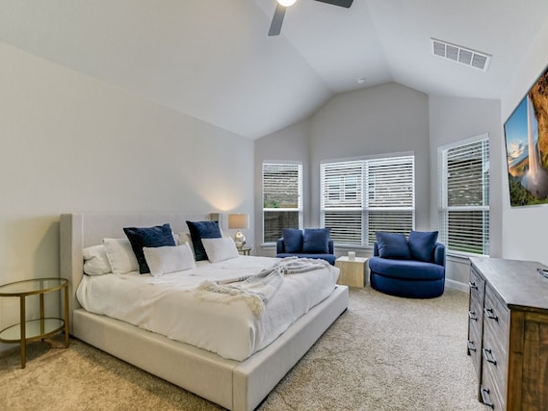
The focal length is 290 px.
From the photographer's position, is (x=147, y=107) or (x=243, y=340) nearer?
(x=243, y=340)

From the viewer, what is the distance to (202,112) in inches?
180

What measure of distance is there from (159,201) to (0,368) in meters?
2.34

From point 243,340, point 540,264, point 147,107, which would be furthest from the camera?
point 147,107

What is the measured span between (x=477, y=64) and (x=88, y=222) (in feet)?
15.5

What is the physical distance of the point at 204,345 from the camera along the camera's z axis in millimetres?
1982

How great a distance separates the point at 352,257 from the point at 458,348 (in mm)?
2461

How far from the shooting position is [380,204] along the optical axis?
5795 millimetres

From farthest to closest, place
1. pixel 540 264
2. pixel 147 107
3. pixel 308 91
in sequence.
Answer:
1. pixel 308 91
2. pixel 147 107
3. pixel 540 264

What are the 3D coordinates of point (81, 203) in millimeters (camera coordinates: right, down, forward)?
(-2147, -21, 3189)

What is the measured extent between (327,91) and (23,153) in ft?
16.5

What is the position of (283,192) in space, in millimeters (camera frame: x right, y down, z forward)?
(203, -271, 6303)

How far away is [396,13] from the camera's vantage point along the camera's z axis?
3.24m

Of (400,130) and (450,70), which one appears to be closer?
(450,70)

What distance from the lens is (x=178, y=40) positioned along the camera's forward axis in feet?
10.7

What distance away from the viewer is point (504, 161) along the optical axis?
3704mm

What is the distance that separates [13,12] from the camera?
2.40 meters

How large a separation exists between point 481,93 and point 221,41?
3.57 m

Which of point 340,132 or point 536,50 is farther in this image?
point 340,132

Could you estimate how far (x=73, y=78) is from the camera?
309 cm

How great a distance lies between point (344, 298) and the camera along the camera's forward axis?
3539 millimetres

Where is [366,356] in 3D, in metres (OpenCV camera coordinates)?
(0.81, 1.33, 2.57)

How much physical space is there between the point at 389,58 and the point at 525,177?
9.35 ft
